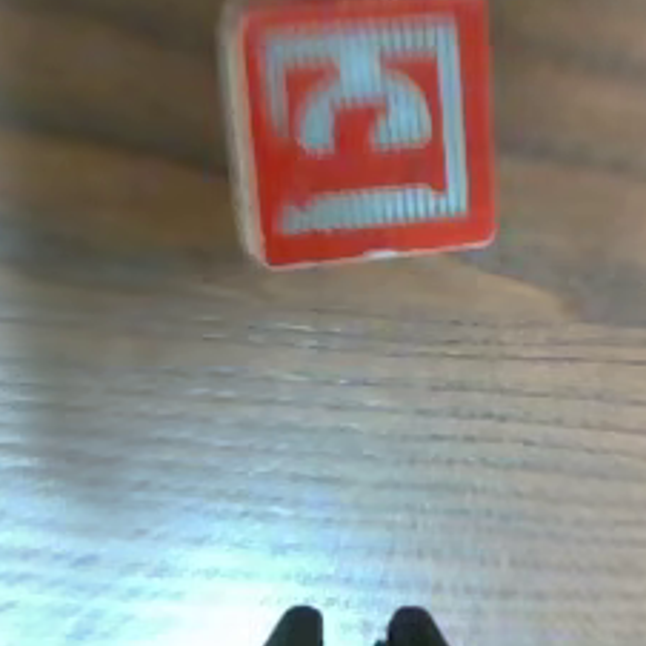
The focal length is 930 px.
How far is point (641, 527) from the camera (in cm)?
15.7
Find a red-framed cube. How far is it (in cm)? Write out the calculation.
Position in the image: (355, 61)
Edge pixels: (232, 133), (488, 112)
Size in pixels = sqrt((488 - 232)**2 + (133 - 112)**2) = 257 px
Real size ~ 3.0 cm
Distance = focal length * real size / size in pixels = 930 * 3.0 / 257 = 10.9 cm
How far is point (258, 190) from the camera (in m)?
0.11
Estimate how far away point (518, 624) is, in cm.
15.6
